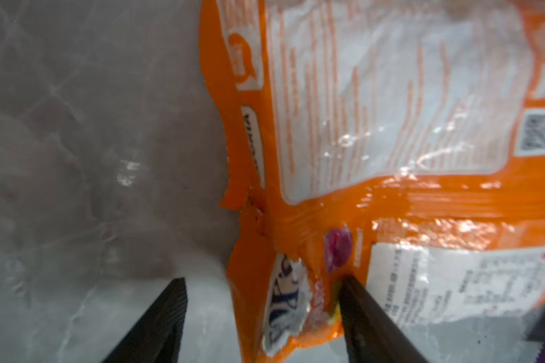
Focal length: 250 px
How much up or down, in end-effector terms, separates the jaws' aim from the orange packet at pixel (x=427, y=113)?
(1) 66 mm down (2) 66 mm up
(2) 66 mm up

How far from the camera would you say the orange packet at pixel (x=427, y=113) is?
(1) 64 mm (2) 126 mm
(1) 64 mm

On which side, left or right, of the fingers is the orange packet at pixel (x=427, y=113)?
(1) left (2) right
(2) right

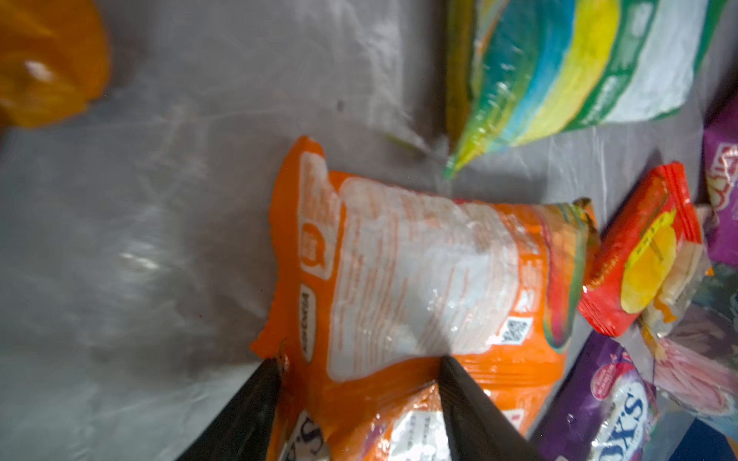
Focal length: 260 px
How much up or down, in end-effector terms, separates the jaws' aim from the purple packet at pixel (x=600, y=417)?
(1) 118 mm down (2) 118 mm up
(1) 118 mm down

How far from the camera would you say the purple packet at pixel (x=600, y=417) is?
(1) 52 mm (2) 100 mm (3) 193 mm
(3) 193 mm

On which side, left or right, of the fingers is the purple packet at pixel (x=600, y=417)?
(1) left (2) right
(2) right

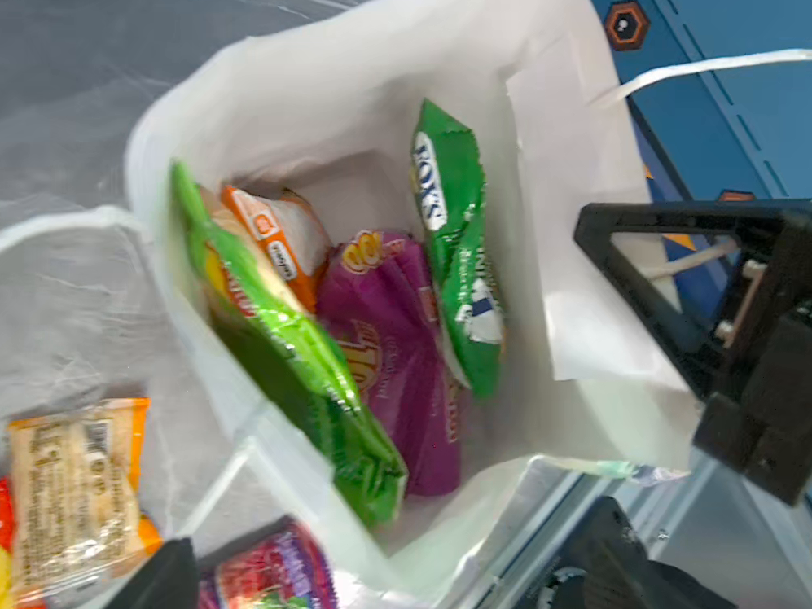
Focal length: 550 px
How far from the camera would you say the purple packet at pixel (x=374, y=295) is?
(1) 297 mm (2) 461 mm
(1) 297 mm

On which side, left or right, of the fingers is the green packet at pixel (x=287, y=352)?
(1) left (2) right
(1) left

